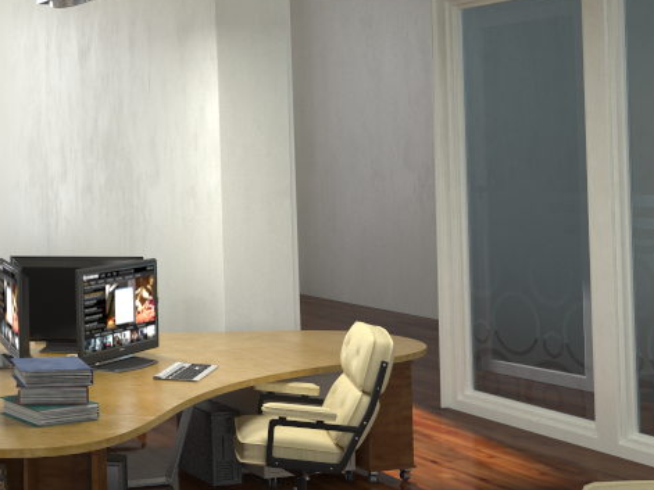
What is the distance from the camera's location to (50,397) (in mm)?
5288

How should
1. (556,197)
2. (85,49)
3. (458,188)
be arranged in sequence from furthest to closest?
(85,49)
(458,188)
(556,197)

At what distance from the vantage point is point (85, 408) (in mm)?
5331

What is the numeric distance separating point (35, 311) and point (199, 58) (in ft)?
8.25

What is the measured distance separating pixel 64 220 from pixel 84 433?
6420mm

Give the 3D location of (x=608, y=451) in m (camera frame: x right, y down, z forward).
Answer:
(1.61, 1.23, 8.50)

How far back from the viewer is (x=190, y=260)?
912 cm

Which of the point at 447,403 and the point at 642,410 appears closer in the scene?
the point at 642,410

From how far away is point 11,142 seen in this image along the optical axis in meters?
12.5

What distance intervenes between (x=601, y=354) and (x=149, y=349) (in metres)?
2.94

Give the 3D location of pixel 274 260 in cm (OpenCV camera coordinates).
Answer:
(-36, 11, 892)

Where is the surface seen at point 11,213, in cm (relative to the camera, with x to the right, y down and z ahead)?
(-318, -29, 1263)

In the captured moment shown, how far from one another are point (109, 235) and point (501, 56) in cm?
342

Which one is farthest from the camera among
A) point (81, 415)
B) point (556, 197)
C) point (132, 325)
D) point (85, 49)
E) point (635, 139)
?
point (85, 49)

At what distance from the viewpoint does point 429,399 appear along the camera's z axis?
396 inches

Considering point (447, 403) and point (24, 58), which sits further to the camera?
point (24, 58)

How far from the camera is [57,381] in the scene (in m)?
5.28

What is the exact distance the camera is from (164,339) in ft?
25.4

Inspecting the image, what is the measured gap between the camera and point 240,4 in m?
8.68

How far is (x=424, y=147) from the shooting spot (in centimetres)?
1466

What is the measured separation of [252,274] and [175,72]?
160cm

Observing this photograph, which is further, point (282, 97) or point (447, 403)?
point (447, 403)

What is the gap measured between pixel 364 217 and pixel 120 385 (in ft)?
31.8
